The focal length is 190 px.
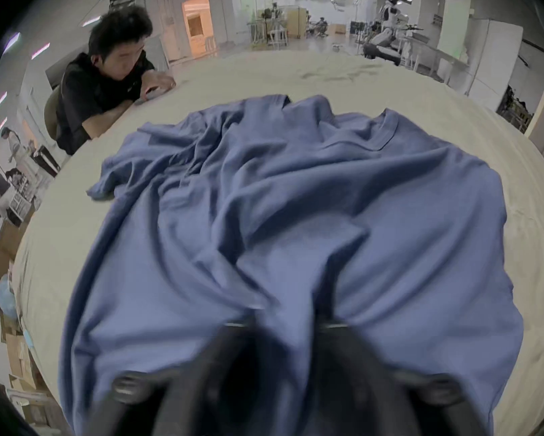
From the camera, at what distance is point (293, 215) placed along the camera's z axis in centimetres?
13.7

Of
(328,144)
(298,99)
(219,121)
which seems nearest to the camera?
(328,144)

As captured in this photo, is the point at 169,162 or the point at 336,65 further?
the point at 336,65

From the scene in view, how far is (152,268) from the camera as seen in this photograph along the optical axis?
133mm

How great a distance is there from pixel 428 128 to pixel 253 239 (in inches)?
10.95

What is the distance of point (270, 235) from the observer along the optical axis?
13.7cm

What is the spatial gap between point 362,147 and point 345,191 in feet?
0.203

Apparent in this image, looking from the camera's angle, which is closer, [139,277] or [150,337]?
[150,337]

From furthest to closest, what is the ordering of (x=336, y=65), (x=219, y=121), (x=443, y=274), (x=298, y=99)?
(x=336, y=65) > (x=298, y=99) > (x=219, y=121) > (x=443, y=274)

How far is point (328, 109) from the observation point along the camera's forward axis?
193 millimetres

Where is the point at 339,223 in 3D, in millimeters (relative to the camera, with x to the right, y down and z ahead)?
(50, 3, 135)

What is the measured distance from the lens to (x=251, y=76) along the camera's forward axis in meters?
0.325

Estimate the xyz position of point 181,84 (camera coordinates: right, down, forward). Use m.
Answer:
(-0.238, -0.342, 0.383)

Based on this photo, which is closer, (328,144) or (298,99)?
(328,144)

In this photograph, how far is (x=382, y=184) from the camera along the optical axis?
0.461 feet

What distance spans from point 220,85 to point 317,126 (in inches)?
10.19

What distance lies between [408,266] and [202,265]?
5.90 inches

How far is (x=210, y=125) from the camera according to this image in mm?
191

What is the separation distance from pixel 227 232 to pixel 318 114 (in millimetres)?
158

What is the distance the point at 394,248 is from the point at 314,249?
0.059m

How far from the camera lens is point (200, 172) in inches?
6.89

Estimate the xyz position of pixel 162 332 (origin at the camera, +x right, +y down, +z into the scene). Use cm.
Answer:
(-8.0, 8.0, 10.7)

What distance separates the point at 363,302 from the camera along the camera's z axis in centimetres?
10.8
